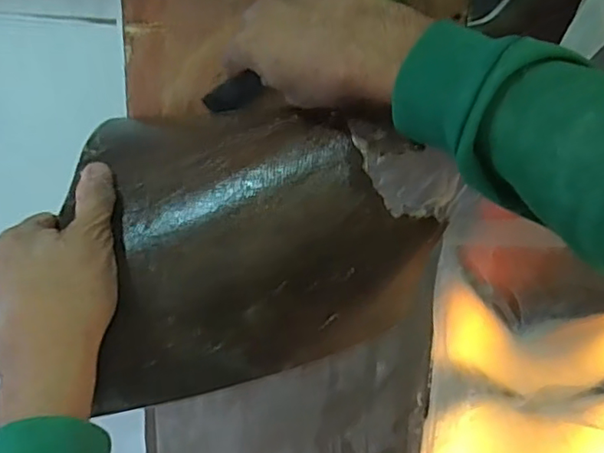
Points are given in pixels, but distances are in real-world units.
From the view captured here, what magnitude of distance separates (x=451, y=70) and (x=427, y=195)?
0.401 feet

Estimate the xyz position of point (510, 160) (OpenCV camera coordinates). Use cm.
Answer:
(10.5, -3.3, 28.8)

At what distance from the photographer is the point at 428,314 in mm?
504

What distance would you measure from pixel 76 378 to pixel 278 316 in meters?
0.134

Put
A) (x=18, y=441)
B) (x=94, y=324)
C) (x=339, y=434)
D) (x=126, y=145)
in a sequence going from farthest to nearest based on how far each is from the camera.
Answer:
1. (x=339, y=434)
2. (x=126, y=145)
3. (x=94, y=324)
4. (x=18, y=441)

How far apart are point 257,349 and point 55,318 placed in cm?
13.7

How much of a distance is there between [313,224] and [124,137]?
18.9 cm

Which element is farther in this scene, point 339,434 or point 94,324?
point 339,434

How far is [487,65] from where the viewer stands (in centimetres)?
28.3

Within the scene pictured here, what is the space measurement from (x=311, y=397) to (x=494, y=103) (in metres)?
0.385

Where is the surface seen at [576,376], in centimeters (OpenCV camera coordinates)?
(22.5, 12.3, 48.0)

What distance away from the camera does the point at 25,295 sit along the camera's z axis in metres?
0.359

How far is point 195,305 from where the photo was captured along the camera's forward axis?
1.318 ft

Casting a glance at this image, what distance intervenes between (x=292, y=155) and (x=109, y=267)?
140 mm

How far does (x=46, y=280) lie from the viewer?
36.6 centimetres

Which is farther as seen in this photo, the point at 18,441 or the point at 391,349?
the point at 391,349

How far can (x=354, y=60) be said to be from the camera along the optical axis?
1.078 ft

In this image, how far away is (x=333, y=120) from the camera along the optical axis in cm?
40.4

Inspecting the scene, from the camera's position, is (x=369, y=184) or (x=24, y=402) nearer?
(x=24, y=402)

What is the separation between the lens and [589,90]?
265 millimetres

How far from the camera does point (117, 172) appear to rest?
451mm

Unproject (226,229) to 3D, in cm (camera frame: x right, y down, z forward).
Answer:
(-5.0, 0.2, 39.6)

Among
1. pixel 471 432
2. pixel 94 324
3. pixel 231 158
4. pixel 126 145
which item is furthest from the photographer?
pixel 471 432
